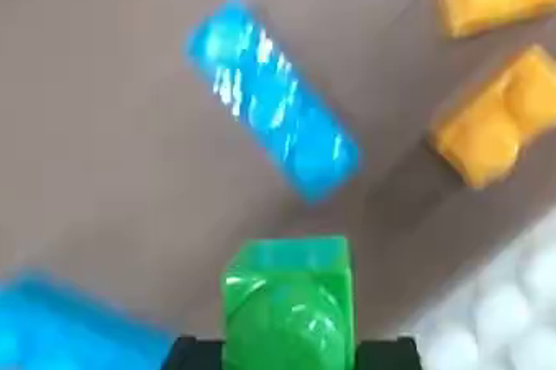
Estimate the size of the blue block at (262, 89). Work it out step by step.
Real size ≈ 9.3 cm
Edge pixels: (206, 19), (338, 184)
Apparent size = √((338 - 206)² + (184 - 19)²) = 211 px
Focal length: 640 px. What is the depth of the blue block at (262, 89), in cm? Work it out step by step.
Distance = focal length × real size / apparent size = 640 × 9.3 / 211 = 28.2 cm
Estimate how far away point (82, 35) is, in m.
0.327
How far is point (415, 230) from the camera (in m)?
0.341
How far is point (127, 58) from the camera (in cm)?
32.9
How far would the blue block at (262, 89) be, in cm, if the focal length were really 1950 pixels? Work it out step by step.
Distance = focal length × real size / apparent size = 1950 × 9.3 / 211 = 85.9 cm
